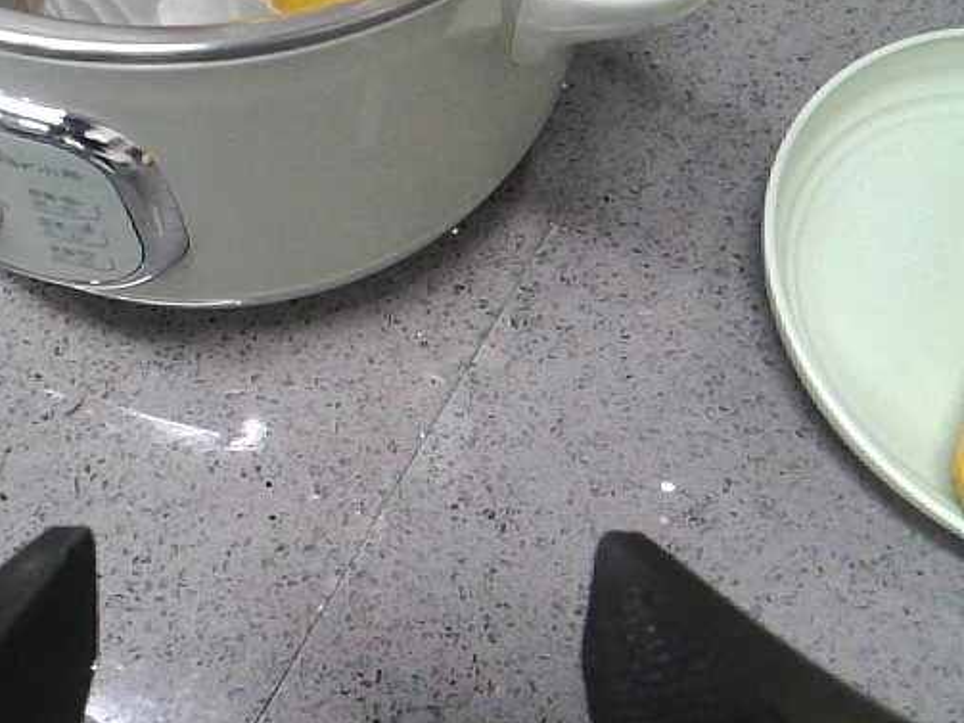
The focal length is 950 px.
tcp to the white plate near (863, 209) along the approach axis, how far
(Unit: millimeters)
roughly 231 mm
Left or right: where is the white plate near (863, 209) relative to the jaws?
right
